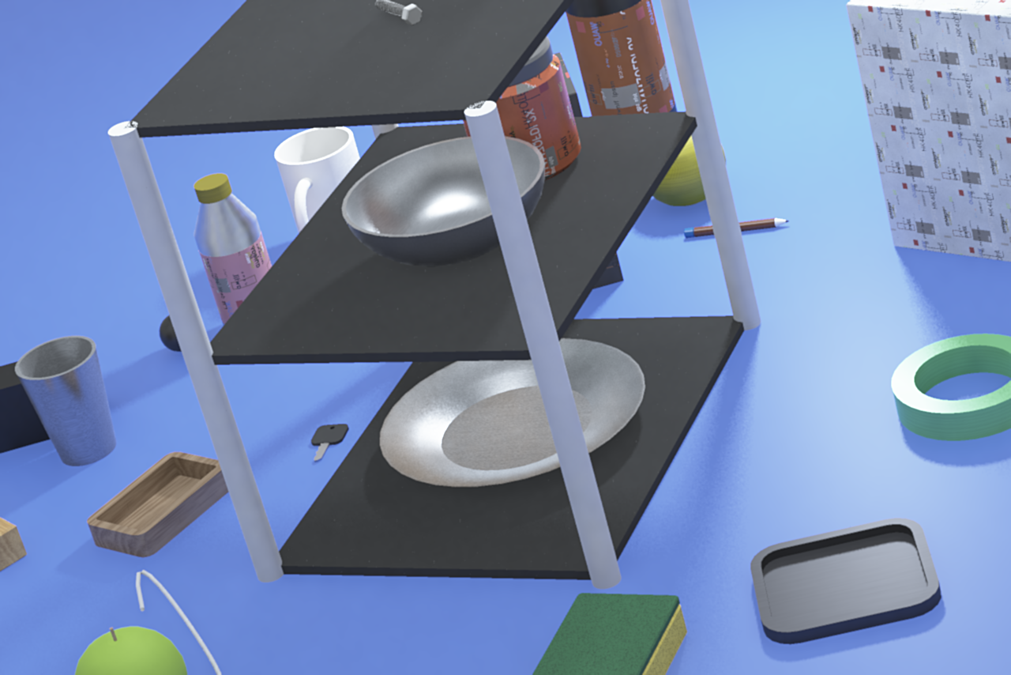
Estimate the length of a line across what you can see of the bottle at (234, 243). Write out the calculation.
Actual size ≈ 5.4 cm
Edge pixels: (200, 255), (261, 234)
Apparent size = √((261 - 200)² + (255 - 234)²) = 65 px
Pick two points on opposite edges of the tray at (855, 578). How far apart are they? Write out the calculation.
Actual size ≈ 12.0 cm
Edge pixels: (757, 600), (932, 561)
Apparent size = √((932 - 757)² + (600 - 561)²) = 179 px
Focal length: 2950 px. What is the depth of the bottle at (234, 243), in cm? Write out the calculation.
Depth = focal length · actual size / apparent size = 2950 · 5.4 / 65 = 245.1 cm
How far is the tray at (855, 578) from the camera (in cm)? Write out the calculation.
Depth = focal length · actual size / apparent size = 2950 · 12.0 / 179 = 197.8 cm
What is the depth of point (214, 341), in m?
2.11
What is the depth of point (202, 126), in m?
1.98
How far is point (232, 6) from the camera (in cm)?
322.0
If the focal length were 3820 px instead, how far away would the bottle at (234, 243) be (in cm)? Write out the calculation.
Depth = focal length · actual size / apparent size = 3820 · 5.4 / 65 = 317.4 cm
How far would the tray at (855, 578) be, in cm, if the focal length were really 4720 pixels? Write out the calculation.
Depth = focal length · actual size / apparent size = 4720 · 12.0 / 179 = 316.4 cm
